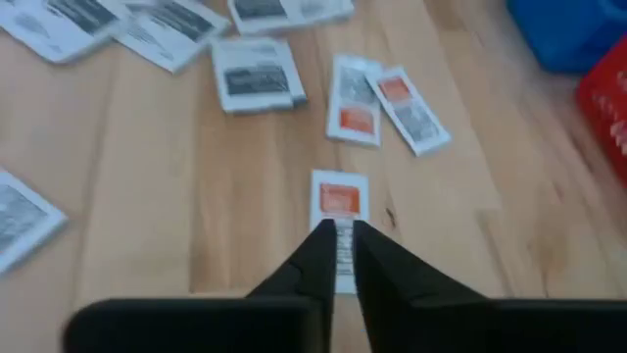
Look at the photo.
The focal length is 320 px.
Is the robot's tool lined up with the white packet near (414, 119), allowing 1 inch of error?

nope

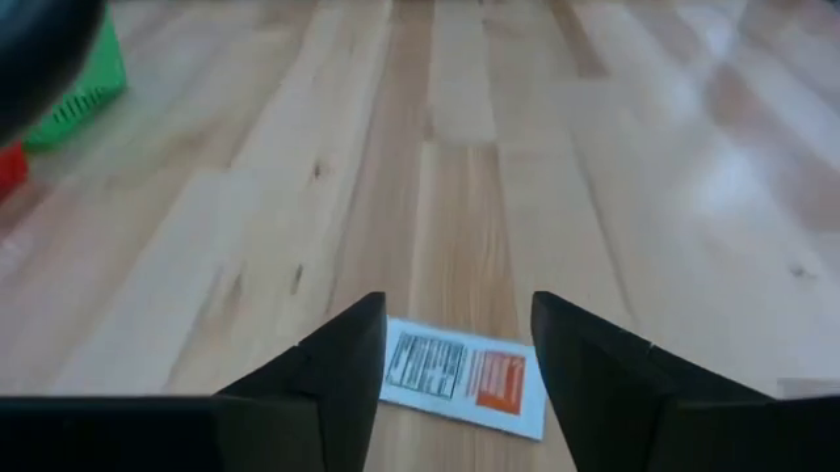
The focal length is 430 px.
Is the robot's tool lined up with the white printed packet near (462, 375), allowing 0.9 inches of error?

nope

